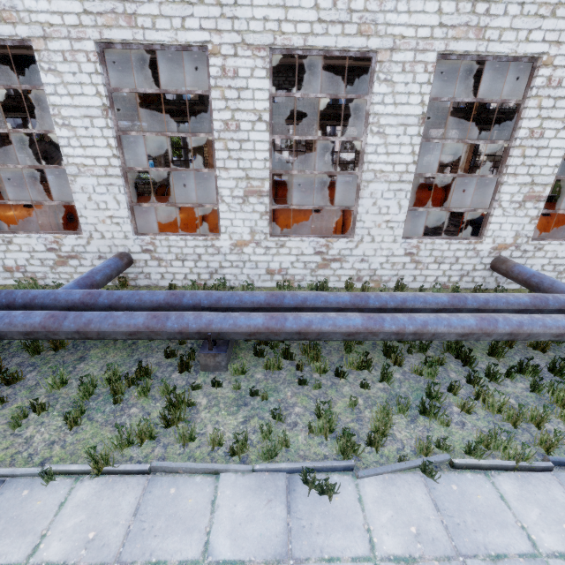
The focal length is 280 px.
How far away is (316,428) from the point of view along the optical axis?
16.1ft

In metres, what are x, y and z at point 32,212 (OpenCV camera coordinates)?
(-10.47, -2.94, 11.82)

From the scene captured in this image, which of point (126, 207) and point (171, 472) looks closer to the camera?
point (171, 472)

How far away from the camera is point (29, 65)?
492 inches

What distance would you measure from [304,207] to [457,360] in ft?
19.9

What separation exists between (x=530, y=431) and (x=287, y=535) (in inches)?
178

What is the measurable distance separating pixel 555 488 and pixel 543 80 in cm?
996

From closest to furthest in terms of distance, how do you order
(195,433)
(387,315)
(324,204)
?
(195,433), (387,315), (324,204)

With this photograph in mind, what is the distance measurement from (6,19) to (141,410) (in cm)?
1011

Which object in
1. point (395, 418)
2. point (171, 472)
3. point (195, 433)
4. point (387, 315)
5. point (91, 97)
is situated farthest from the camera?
point (91, 97)

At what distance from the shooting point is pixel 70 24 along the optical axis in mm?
7141

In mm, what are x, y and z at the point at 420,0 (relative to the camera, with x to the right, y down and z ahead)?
(3479, -7102, 7113)

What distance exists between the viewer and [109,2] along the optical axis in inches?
275

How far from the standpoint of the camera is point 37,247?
9430 millimetres

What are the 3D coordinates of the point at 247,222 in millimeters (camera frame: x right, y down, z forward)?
(-1144, -1954, 9266)

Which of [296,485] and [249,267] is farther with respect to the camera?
[249,267]

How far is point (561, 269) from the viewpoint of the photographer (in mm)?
10211

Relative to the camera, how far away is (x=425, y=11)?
7195mm

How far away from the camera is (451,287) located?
10070mm

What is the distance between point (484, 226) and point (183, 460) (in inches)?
432

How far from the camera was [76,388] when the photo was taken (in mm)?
5609

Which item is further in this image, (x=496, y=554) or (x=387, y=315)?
(x=387, y=315)

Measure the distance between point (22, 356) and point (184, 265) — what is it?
15.7 feet
